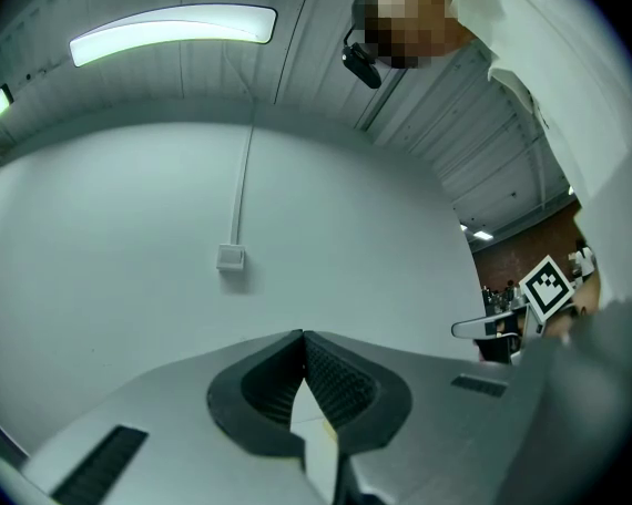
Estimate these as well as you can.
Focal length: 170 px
Is pixel x=180, y=175 or pixel x=179, y=335 the nearer one?
Answer:
pixel x=179, y=335
Which is closer to where the photo was taken from, pixel x=366, y=157 or pixel x=187, y=214?
Answer:
pixel x=187, y=214
how about pixel x=449, y=255, is it farther than 32 inches from the camera
Answer yes or no.
Answer:
yes
I'd like the distance from the camera to pixel x=150, y=297.
Answer:
about 15.8 inches
Estimate depth: pixel x=336, y=132.
Answer:
about 45.5 inches
